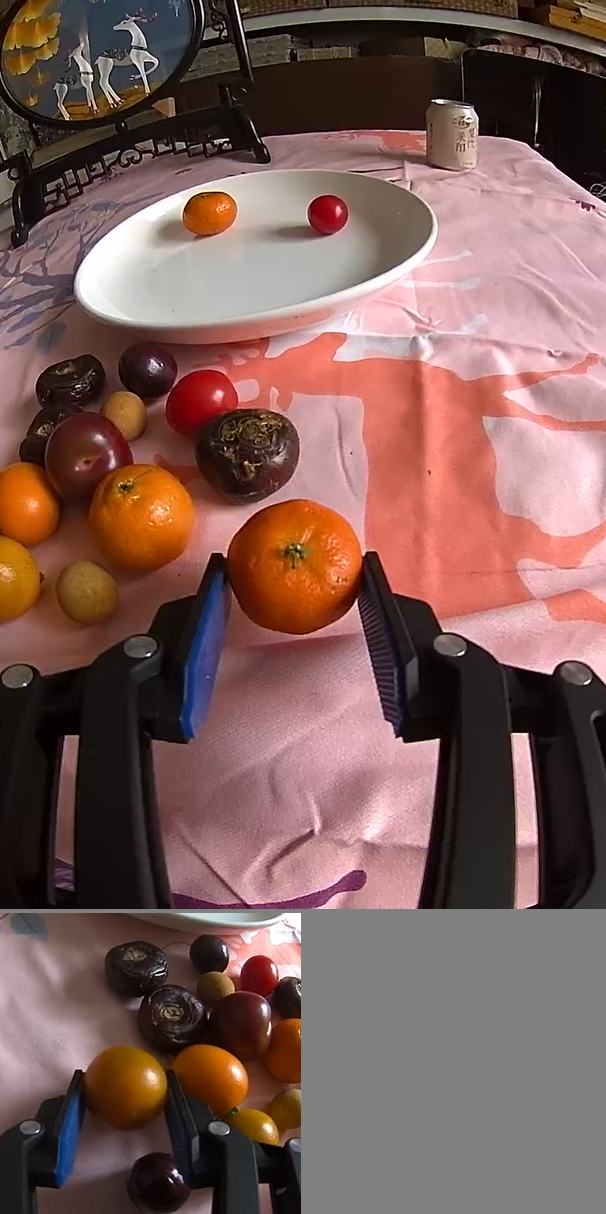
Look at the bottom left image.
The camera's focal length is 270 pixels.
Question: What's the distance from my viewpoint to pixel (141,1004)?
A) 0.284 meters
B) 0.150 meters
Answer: B) 0.150 meters

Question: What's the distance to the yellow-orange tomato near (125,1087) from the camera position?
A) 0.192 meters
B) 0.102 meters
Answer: B) 0.102 meters

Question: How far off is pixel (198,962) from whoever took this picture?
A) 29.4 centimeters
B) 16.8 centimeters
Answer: B) 16.8 centimeters

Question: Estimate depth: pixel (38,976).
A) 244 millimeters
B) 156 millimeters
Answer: B) 156 millimeters

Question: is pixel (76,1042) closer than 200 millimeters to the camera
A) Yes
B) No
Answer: A) Yes

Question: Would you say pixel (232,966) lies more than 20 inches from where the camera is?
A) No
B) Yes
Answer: A) No

